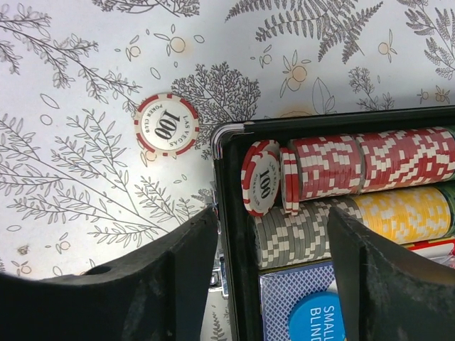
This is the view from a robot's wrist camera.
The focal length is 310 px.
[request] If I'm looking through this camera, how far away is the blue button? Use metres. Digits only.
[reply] 0.224
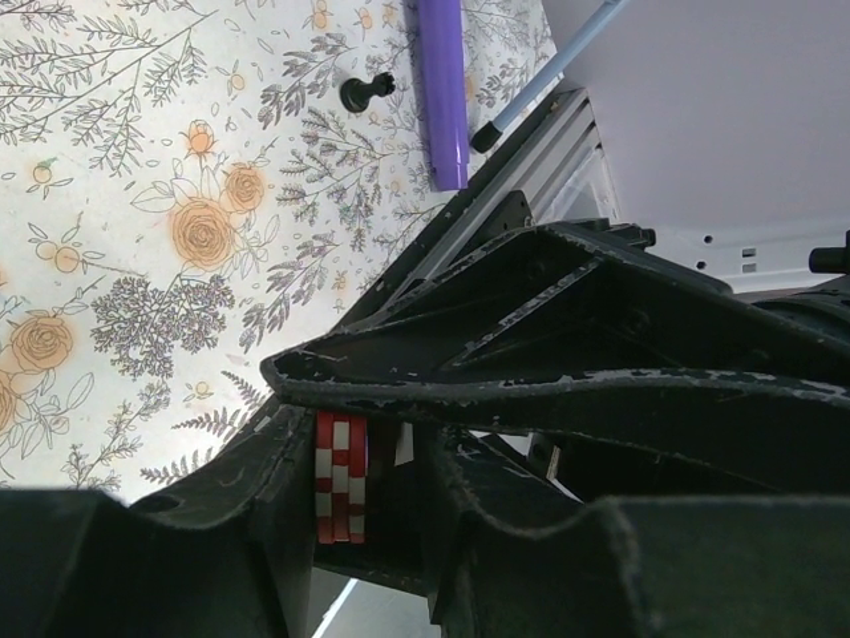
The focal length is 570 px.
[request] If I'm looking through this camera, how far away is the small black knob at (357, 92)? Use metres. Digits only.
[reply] 0.409
